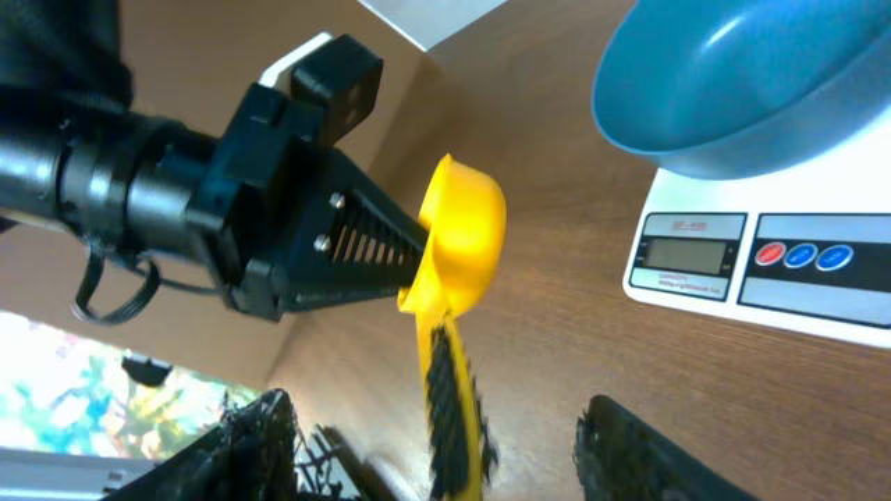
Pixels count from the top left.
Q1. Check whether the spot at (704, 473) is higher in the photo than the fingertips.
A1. No

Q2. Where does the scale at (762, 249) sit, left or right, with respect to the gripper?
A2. Right

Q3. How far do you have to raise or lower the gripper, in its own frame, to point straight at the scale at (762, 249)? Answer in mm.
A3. 35 millimeters down

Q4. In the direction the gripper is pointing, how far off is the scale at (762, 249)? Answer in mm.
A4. About 161 millimeters

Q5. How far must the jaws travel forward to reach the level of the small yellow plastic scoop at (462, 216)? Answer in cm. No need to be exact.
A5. About 9 centimeters

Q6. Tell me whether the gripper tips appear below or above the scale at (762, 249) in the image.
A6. Below

